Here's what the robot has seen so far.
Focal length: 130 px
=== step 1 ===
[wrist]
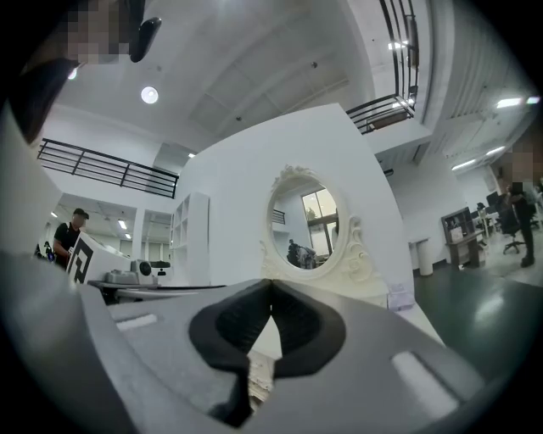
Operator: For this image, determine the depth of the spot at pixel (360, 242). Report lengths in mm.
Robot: 531 mm.
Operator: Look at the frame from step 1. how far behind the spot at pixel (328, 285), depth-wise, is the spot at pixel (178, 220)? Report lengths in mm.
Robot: 1015 mm.
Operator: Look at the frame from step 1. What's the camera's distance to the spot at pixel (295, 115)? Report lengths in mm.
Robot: 976 mm.
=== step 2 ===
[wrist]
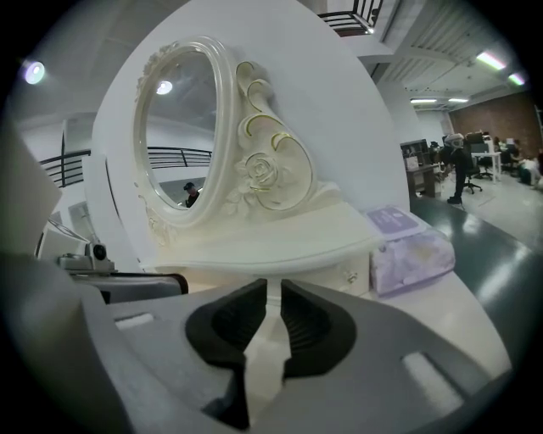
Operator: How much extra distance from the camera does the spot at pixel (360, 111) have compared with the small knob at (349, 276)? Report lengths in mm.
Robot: 51 mm.
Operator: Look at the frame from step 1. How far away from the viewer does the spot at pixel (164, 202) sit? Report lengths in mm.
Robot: 2815 mm.
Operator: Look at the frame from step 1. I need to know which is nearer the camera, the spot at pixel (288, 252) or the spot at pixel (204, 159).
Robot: The spot at pixel (288, 252).
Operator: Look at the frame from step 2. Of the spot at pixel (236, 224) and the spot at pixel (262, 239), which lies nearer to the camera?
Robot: The spot at pixel (262, 239).
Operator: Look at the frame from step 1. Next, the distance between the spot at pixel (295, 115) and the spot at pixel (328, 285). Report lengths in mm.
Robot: 1355 mm.
